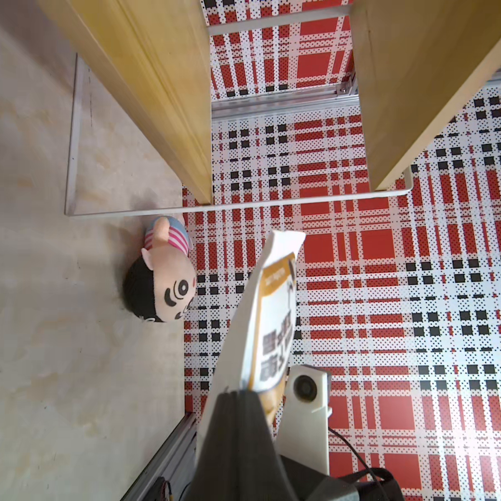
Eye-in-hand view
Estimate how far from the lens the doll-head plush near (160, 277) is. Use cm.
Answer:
38.9
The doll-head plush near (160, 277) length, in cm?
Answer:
15.3
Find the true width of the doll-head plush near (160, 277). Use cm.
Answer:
9.3
